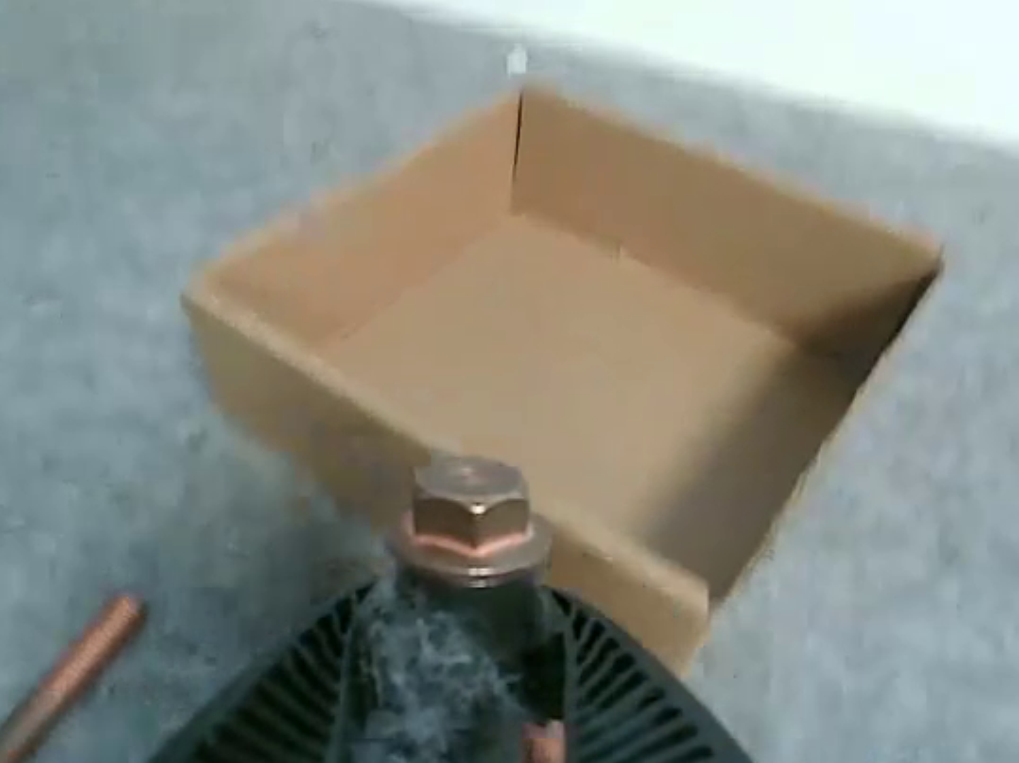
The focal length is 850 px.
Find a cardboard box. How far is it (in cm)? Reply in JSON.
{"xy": [362, 457], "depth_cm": 21.1}
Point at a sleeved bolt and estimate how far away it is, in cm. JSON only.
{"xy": [467, 514], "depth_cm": 10.0}
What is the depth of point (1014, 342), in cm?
30.0
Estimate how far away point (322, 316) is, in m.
0.27
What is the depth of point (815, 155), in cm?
37.2
